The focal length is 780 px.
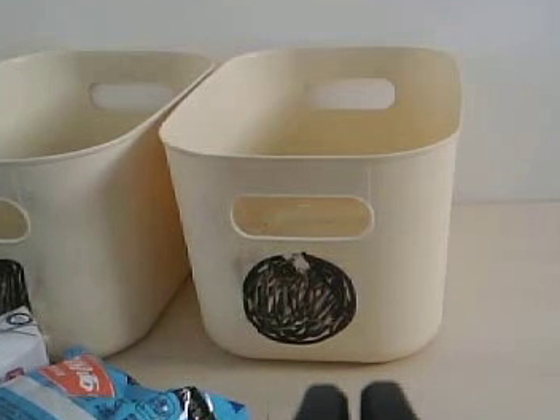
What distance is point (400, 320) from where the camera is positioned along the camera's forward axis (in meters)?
0.47

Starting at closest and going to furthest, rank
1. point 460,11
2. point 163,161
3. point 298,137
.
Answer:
point 163,161, point 460,11, point 298,137

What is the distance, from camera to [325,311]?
46.3cm

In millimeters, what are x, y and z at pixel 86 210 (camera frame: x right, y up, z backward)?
(-109, -1, -459)

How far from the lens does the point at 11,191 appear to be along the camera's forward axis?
44.7 cm

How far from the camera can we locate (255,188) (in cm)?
42.9

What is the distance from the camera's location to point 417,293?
462 millimetres

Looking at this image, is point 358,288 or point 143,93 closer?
point 358,288

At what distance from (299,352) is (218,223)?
9.9cm

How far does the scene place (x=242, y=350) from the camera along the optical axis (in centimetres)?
49.5

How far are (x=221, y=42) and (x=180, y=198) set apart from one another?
231mm

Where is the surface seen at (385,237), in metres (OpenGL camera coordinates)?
(0.059, -0.015, -0.432)

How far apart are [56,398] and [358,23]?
1.249 feet

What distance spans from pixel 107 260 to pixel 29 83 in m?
0.24

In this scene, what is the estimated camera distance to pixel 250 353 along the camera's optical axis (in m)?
0.49

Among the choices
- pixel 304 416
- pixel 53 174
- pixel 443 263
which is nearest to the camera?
pixel 304 416

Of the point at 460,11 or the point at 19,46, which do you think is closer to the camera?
the point at 460,11

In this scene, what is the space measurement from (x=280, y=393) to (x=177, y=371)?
72mm

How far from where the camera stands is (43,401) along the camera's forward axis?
37.8 centimetres

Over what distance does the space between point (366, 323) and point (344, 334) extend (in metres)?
0.02

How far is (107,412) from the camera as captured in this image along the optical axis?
369 millimetres

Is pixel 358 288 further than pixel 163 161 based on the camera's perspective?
No

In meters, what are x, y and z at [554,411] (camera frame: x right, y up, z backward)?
(0.154, -0.114, -0.428)
